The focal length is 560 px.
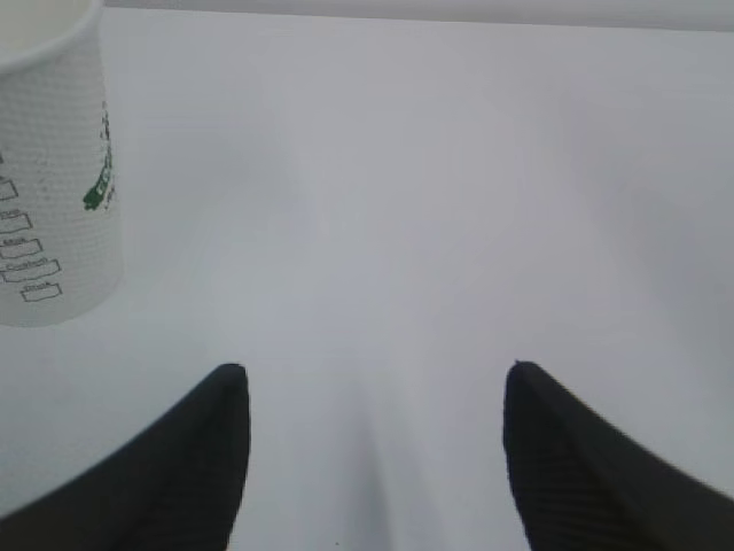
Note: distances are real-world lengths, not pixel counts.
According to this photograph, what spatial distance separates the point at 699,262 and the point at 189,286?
25.6 centimetres

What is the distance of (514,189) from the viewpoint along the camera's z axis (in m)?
0.319

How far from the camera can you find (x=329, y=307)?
0.246m

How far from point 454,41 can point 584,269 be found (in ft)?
0.758

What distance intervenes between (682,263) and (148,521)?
297 millimetres

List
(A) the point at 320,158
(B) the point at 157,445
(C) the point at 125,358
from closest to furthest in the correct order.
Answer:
1. (B) the point at 157,445
2. (C) the point at 125,358
3. (A) the point at 320,158

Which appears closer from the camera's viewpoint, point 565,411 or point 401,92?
point 565,411

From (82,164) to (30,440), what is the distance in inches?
3.68

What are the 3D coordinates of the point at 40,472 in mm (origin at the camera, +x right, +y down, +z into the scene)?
(-105, 69, 183)

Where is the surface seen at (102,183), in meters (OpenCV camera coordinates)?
(-0.091, -0.025, 0.195)

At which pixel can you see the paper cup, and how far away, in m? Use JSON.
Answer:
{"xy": [52, 172], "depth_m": 0.170}

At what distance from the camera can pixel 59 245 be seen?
192 mm

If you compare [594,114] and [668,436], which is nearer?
[668,436]

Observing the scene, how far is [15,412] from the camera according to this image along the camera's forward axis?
0.196 metres

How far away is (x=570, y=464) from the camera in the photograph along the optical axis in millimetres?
86

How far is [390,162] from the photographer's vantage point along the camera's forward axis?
322 millimetres

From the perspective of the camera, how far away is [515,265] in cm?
27.9

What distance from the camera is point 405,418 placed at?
0.214 metres
